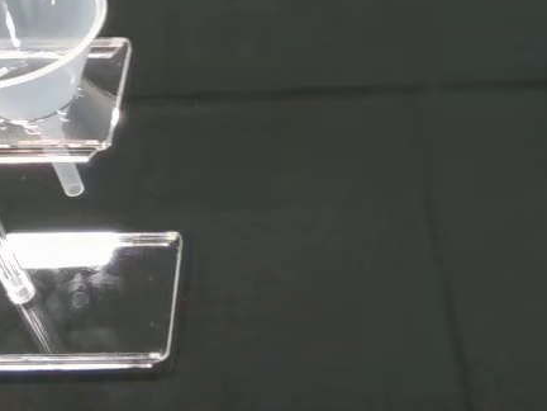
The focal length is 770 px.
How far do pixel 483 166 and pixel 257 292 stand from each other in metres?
0.19

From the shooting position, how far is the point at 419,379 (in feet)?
1.52

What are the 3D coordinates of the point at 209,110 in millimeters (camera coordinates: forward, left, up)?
(613, 51, 75)

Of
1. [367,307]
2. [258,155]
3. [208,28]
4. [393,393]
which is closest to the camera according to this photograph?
[393,393]

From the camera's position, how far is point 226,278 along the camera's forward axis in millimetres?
513

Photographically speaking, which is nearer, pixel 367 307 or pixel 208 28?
pixel 367 307

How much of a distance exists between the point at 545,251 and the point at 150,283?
262 millimetres

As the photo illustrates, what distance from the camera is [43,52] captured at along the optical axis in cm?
36.8

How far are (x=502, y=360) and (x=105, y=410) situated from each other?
0.24m

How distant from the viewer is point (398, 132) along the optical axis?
0.59m

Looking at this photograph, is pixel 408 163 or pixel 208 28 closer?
pixel 408 163

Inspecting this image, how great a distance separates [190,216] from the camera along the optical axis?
547 mm

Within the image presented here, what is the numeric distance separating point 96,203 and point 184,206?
0.208 feet

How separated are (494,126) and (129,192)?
0.917 ft

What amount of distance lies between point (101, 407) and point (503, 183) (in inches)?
12.22

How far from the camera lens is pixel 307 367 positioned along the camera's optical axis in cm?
47.1

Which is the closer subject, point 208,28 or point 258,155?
point 258,155

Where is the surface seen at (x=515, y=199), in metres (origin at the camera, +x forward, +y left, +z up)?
(0.544, -0.171, 0.004)

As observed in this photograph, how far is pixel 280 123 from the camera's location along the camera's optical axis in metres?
0.60

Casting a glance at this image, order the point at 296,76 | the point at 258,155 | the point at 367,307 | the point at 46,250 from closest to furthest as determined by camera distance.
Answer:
the point at 367,307, the point at 46,250, the point at 258,155, the point at 296,76

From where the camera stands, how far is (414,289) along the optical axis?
19.72 inches

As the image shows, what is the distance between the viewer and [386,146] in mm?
581

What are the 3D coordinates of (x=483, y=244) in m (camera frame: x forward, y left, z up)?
(0.521, -0.141, -0.026)
